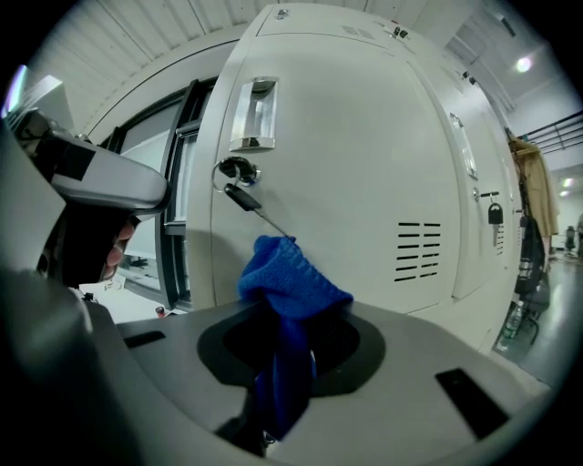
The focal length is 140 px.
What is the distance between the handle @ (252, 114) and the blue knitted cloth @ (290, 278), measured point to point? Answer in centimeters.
Around 15.4 centimeters
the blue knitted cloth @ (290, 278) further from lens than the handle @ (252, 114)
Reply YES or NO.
NO
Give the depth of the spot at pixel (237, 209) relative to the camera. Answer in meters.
Around 0.114 meters
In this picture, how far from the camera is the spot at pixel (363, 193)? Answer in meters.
Around 0.113 meters
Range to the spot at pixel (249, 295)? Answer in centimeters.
Around 9.1 centimeters
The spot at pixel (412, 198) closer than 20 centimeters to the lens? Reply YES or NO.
YES
